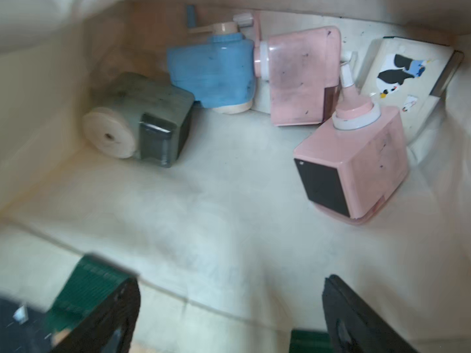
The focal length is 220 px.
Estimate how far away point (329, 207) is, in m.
0.170
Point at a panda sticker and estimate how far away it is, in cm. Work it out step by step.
Location: (400, 68)
Opposite edges: (390, 54), (405, 79)
Span in the image = √((405 - 390)² + (79 - 54)²) = 29 px
Actual span ≈ 2.2 cm
Depth = focal length × actual span / span in the image = 220 × 2.2 / 29 = 16.7 cm
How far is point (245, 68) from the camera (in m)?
0.199
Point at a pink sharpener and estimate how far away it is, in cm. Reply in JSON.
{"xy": [352, 158], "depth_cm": 14.4}
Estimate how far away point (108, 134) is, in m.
0.193
